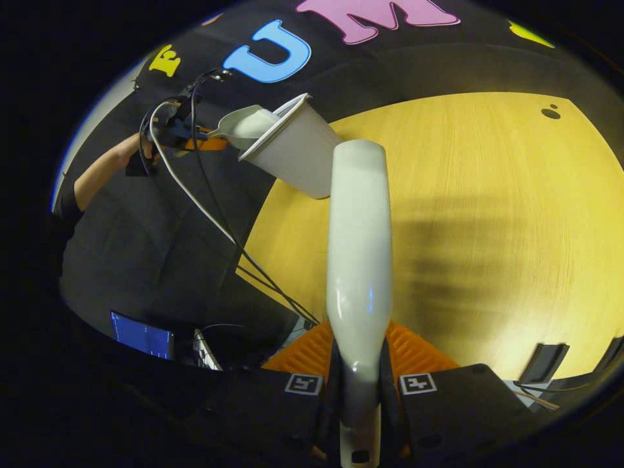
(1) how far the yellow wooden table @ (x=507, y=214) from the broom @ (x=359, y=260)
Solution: Roughly 29.7 centimeters in a straight line.
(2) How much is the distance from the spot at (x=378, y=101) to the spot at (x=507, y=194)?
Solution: The distance is about 58.3 centimeters.
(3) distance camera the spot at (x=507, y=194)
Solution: Approximately 21.6 centimeters.
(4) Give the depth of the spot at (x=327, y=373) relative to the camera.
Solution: About 7.2 centimeters from the camera.
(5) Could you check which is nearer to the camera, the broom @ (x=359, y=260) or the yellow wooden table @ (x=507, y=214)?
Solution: The closer one is the broom.
